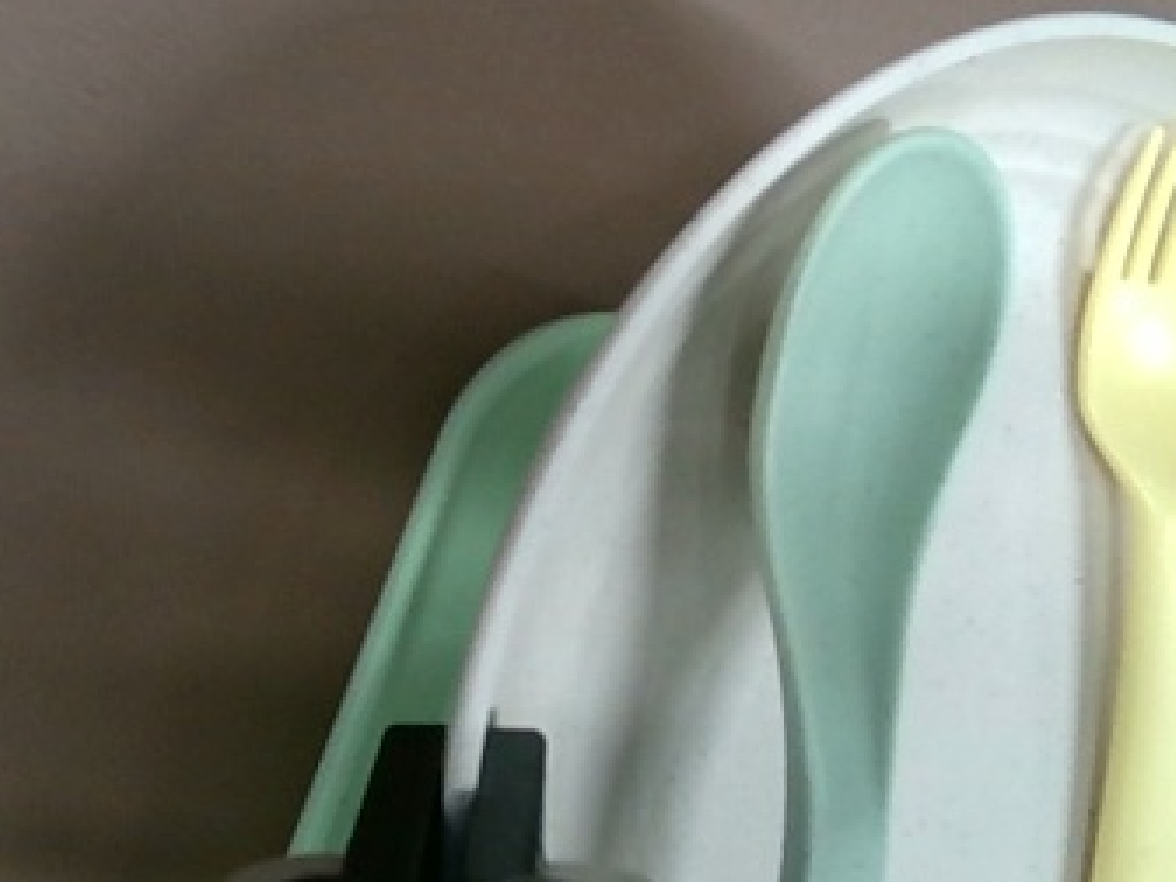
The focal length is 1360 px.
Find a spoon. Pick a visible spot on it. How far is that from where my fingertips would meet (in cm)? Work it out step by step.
Where the fingertips would meet: pixel (461, 860), depth ≈ 16.4 cm
Spoon: pixel (890, 313), depth ≈ 16.6 cm
Ahead = object depth - fingertip depth = 16.6 - 16.4 = 0.2 cm
Right of the fingertips ≈ 5.3 cm
Down from the fingertips ≈ -6.6 cm
Distance = √(ahead² + right² + down²) = √(0.2² + 5.3² + (-6.6)²) = 8.5 cm
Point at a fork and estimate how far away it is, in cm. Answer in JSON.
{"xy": [1160, 264], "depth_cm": 19.3}
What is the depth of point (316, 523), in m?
0.240
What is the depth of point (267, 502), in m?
0.236
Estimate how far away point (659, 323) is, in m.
0.155
